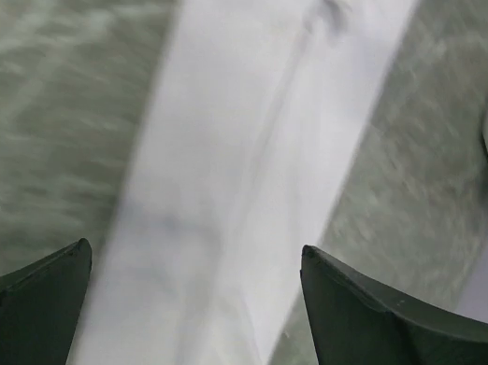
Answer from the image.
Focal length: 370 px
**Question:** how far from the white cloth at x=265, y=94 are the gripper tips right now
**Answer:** 19.0 centimetres.

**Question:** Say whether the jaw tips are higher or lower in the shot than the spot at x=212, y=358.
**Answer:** Higher.

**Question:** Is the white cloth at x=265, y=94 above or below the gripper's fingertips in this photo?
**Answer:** Above.

